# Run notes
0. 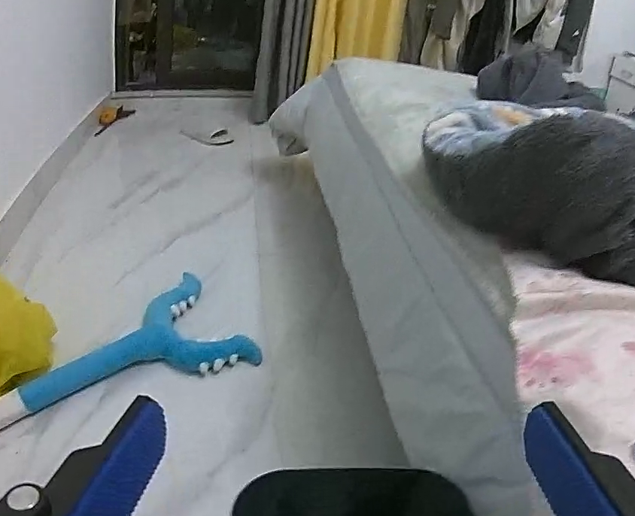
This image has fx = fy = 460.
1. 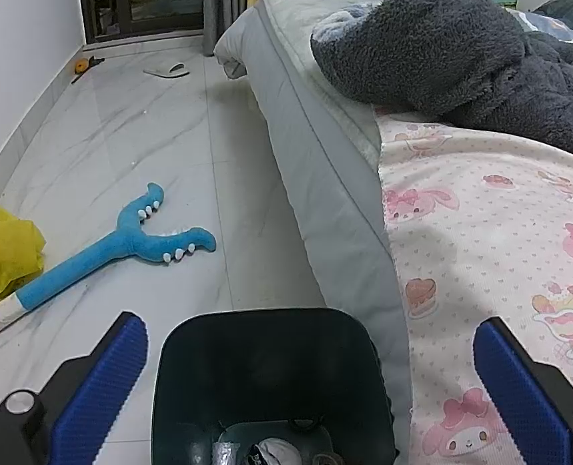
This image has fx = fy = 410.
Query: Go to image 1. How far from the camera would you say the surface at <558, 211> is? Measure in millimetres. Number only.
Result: 312
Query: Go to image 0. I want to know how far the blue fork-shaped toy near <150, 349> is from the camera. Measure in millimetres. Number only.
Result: 812
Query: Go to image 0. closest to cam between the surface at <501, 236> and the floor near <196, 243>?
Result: surface at <501, 236>
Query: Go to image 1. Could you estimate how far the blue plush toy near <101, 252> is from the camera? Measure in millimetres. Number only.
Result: 841
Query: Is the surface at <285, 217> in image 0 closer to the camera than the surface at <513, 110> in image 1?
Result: no
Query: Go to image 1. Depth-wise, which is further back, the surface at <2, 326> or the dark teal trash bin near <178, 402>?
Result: surface at <2, 326>
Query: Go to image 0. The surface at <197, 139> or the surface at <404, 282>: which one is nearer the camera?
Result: surface at <404, 282>
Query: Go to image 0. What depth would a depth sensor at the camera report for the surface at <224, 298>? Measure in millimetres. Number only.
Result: 1009
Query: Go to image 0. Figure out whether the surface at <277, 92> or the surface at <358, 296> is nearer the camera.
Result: surface at <358, 296>
